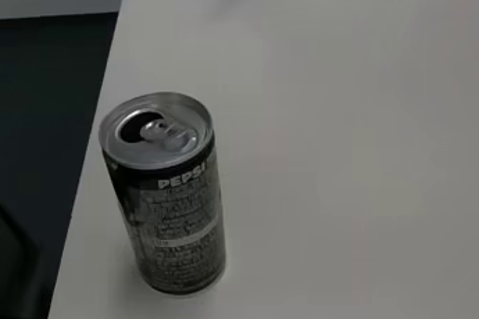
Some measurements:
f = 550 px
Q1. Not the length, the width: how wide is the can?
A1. The can: about 4.7 centimeters.

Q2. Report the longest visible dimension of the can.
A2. That's around 10.6 centimeters.

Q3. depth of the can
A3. I'd estimate 23.1 centimeters.

